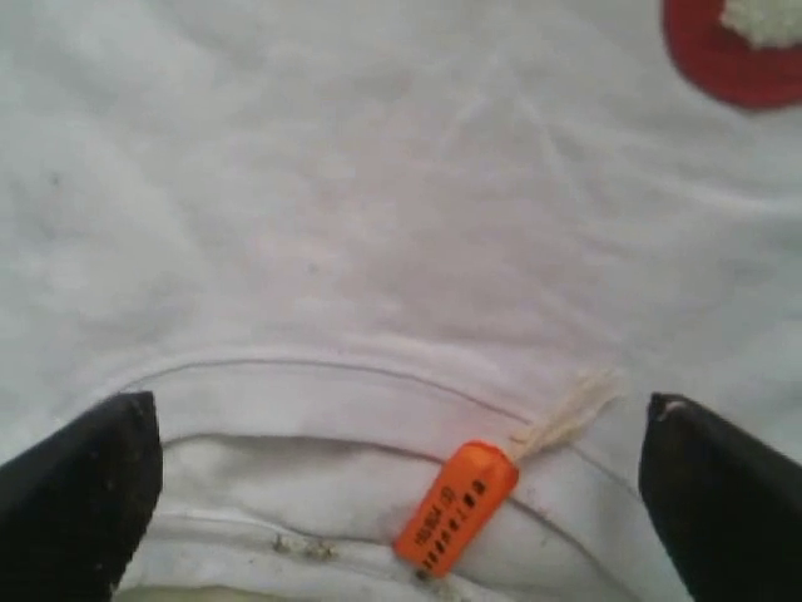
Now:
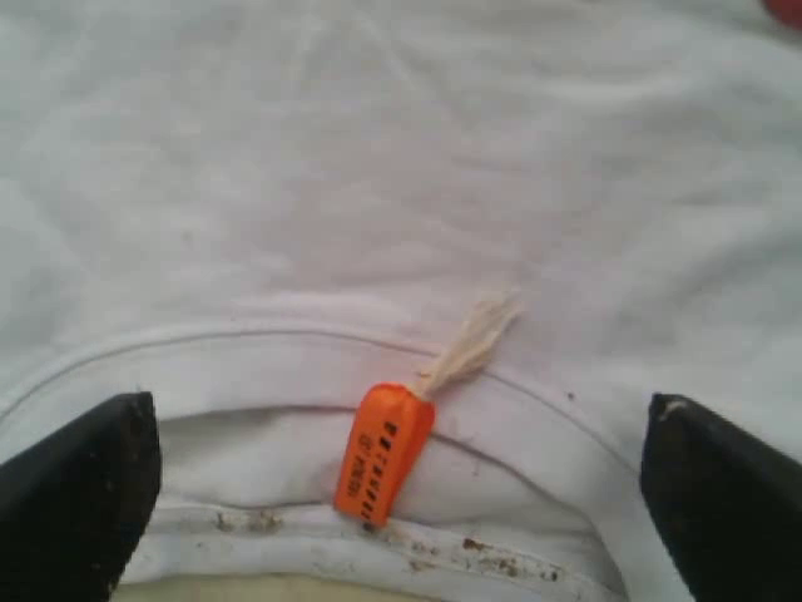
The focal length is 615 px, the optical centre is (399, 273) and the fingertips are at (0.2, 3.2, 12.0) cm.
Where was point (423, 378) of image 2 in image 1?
[516, 443]
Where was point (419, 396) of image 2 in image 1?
[511, 461]
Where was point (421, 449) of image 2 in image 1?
[496, 511]
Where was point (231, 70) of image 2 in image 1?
[392, 126]
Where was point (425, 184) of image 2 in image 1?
[549, 260]
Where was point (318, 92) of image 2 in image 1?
[468, 159]
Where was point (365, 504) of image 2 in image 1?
[430, 554]
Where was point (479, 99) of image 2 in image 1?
[618, 191]
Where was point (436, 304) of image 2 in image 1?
[539, 372]
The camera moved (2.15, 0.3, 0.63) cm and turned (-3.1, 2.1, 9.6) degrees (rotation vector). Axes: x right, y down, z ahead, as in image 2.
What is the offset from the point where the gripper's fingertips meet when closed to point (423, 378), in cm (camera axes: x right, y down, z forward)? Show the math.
Same point in image 1: (516, 443)
Lens distortion: small
Without the rotation = (516, 443) rotated by (3.1, -2.1, -9.6) degrees = (515, 387)
Shift in x = 515 - 423 = 92 px
Pixels from centre = 515 - 399 = 116 px
Depth = (focal length * move right - pixels from centre * move ahead) / shift = (615 * 2.15 - 116 * 0.63) / 92 = (1322.25 - 73.08) / 92 = 1249.17 / 92 = 13.6 cm
Right of the camera = (x - centre x) * depth / focal length = (423 - 399) * 13.6 / 615 = 0.5 cm
Down from the camera = (y - centre y) * depth / focal length = (378 - 273) * 13.6 / 615 = 2.3 cm
From the fingertips = (right, down, depth) - fingertips = (0.5, 2.3, 13.6) - (0.2, 3.2, 12.0) = (0.3, -0.9, 1.6) cm
Between the fingers? no
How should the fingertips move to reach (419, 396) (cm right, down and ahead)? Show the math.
Same point in image 1: (511, 461)
Lens distortion: small
Without the rotation = (511, 461) rotated by (3.1, -2.1, -9.6) degrees = (513, 405)
Shift in x = 513 - 419 = 94 px
Pixels from centre = 513 - 399 = 114 px
Depth = (focal length * move right - pixels from centre * move ahead) / shift = (615 * 2.15 - 114 * 0.63) / 94 = (1322.25 - 71.82) / 94 = 1250.43 / 94 = 13.3 cm
Right of the camera = (x - centre x) * depth / focal length = (419 - 399) * 13.3 / 615 = 0.4 cm
Down from the camera = (y - centre y) * depth / focal length = (396 - 273) * 13.3 / 615 = 2.7 cm
From the fingertips = (right, down, depth) - fingertips = (0.4, 2.7, 13.3) - (0.2, 3.2, 12.0) = (0.2, -0.5, 1.3) cm
Between the fingers? maybe
